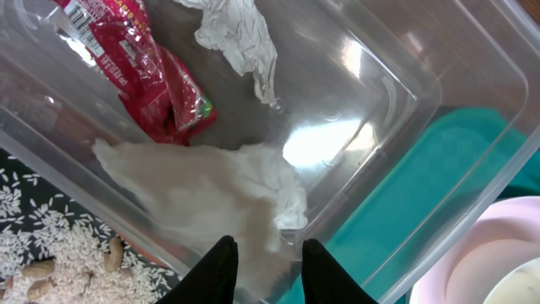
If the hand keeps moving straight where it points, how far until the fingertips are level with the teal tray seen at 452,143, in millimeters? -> 136 mm
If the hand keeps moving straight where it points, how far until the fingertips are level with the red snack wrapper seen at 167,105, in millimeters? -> 109 mm
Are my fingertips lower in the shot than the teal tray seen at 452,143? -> yes
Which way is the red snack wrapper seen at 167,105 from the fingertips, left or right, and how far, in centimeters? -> 6.9 cm to the left
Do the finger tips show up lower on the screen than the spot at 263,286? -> no
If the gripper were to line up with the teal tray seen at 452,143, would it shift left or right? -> right
